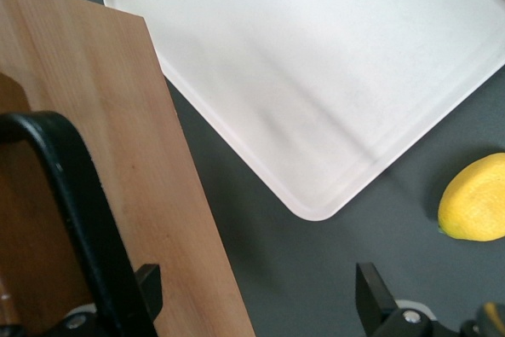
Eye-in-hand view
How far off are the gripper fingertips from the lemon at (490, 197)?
It measures 20.4 centimeters.
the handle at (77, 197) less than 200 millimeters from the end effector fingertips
Yes.
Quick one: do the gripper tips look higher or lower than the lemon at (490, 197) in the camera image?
The gripper tips are lower in the camera image.
